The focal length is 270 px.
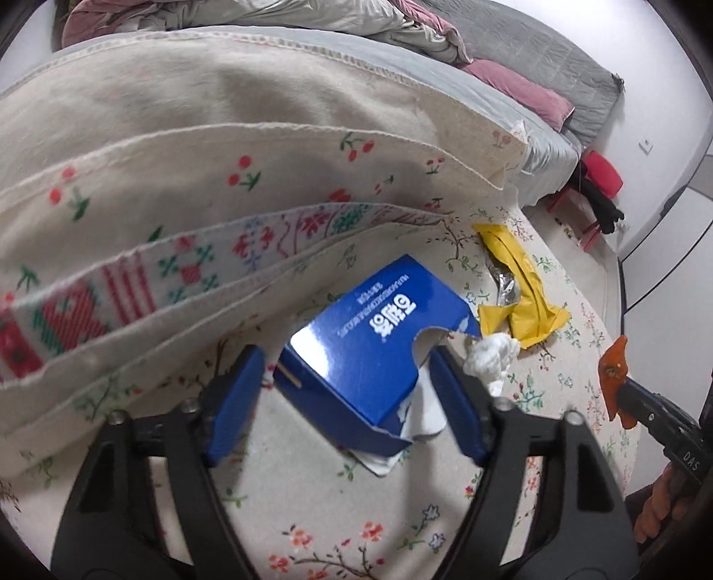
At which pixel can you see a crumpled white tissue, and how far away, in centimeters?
(490, 357), 12.2 centimeters

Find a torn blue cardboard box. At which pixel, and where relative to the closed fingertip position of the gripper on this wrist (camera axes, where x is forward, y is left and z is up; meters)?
(370,353), offset (-0.023, -0.010, 0.006)

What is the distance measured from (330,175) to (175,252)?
0.062m

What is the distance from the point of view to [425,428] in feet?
0.392

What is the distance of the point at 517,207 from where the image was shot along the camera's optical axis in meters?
0.304

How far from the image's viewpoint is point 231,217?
0.079 m

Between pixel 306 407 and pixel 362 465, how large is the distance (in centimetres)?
3.8

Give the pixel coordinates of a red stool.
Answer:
(602, 170)

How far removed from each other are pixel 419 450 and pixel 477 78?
5.344 ft

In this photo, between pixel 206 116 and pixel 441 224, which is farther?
pixel 441 224

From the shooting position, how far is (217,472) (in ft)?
0.284

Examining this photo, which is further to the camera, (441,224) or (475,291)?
(441,224)

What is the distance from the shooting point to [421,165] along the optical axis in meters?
0.126

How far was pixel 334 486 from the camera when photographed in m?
0.096

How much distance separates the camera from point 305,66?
0.075m

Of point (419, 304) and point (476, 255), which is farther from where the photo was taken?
point (476, 255)

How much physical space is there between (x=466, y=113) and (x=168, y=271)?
16.5 cm

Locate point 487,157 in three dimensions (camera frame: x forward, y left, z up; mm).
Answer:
(145, -90, 78)

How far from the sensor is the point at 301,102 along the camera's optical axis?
76mm

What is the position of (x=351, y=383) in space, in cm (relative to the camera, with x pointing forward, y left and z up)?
(9.8, -0.2, -3.8)

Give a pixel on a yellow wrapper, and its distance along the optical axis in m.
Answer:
[525,284], 0.182 m
